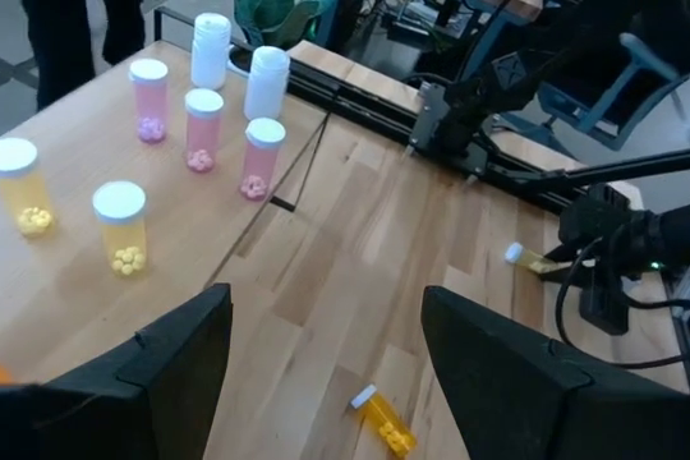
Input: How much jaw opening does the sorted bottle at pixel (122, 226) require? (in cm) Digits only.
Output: 2.2
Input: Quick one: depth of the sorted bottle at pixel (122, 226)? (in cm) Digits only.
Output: 22.2
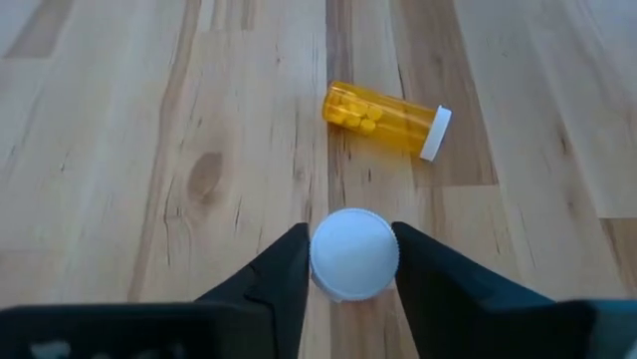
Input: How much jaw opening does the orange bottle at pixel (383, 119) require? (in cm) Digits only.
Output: 2.5
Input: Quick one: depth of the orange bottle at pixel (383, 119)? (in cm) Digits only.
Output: 16.7
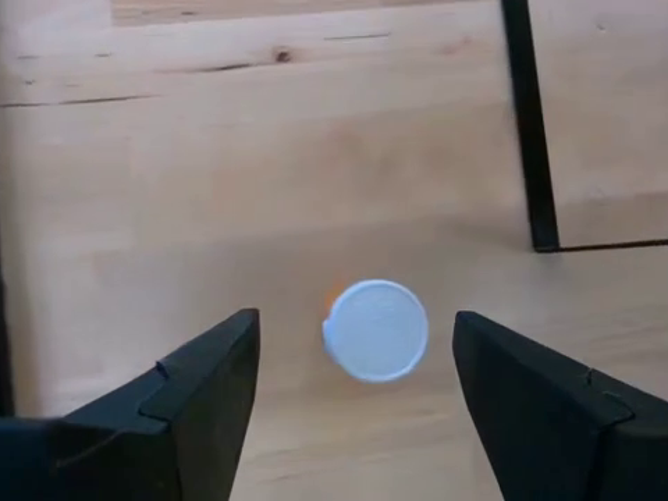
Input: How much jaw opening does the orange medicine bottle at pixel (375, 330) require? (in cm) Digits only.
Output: 2.6
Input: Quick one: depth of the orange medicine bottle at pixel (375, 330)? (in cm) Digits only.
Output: 11.6
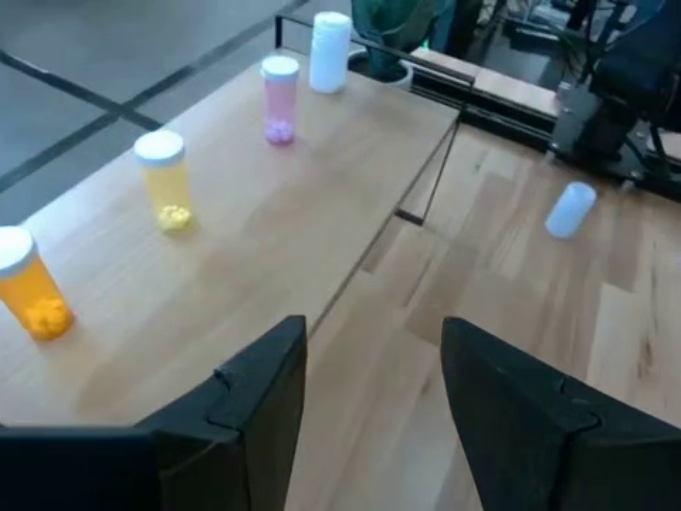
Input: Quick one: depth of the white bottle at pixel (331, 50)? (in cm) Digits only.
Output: 39.1
